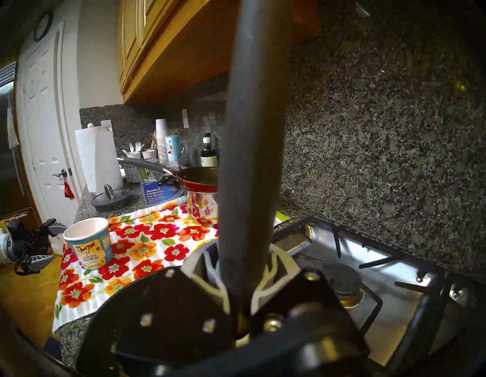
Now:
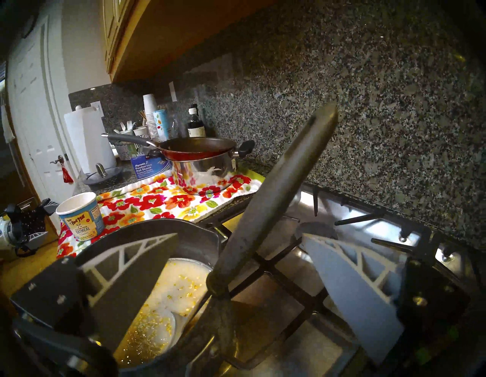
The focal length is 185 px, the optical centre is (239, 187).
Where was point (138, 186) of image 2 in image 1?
[148, 213]
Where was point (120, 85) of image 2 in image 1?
[132, 106]
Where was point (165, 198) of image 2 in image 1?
[177, 229]
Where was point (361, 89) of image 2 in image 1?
[382, 134]
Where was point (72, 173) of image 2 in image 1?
[74, 188]
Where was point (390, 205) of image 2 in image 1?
[406, 245]
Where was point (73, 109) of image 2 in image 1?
[84, 126]
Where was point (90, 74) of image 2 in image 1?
[103, 92]
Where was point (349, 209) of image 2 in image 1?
[368, 249]
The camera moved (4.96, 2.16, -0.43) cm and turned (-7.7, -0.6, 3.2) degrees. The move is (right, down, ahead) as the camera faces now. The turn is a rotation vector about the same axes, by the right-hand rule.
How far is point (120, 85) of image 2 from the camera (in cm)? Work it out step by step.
Match in image 1: (132, 106)
Lens distortion: too large to triangulate
Depth ≈ 118.6 cm
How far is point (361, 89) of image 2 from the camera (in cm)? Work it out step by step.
Match in image 1: (382, 134)
Lens distortion: too large to triangulate
Depth ≈ 31.8 cm
